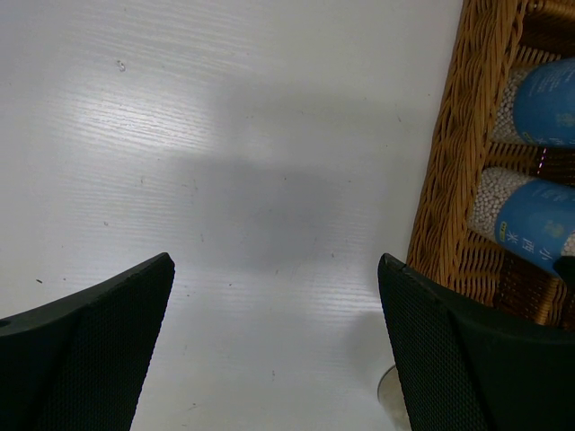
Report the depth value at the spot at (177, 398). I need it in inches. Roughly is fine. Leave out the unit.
12
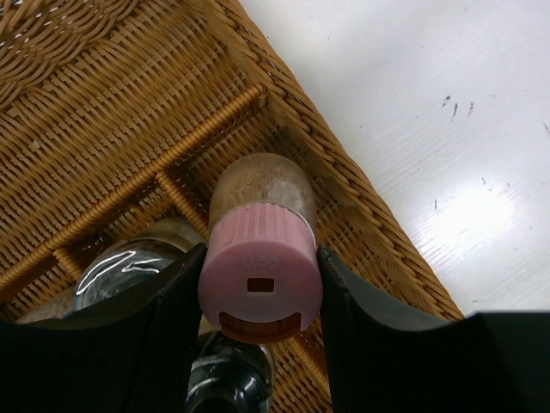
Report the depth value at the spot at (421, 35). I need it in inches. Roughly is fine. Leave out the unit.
11
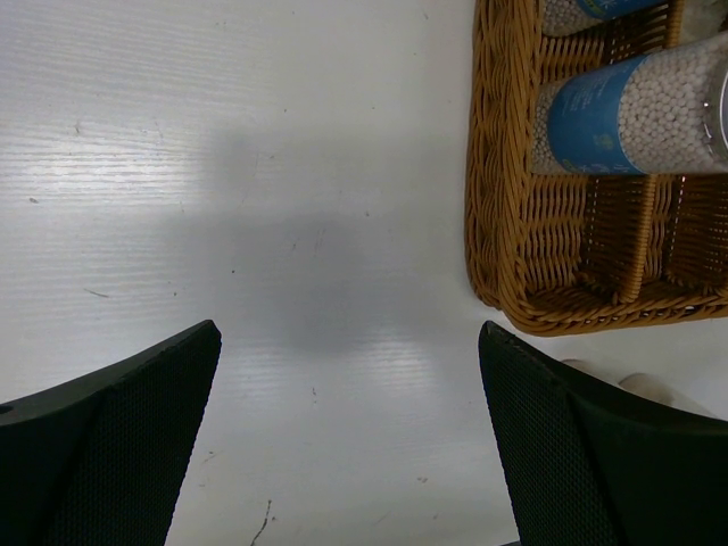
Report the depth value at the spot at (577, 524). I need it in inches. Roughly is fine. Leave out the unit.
3
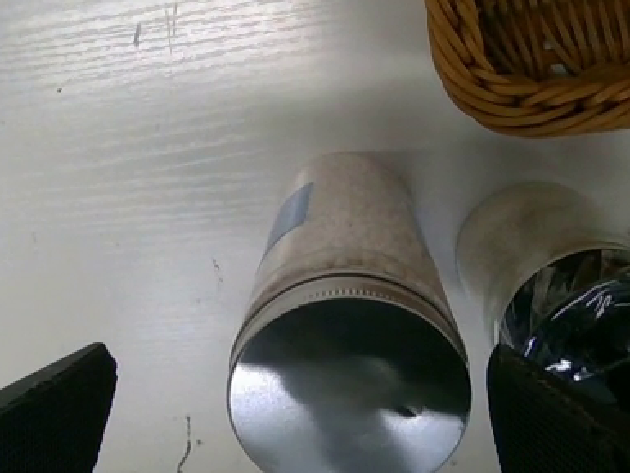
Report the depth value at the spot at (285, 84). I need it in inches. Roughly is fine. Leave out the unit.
11
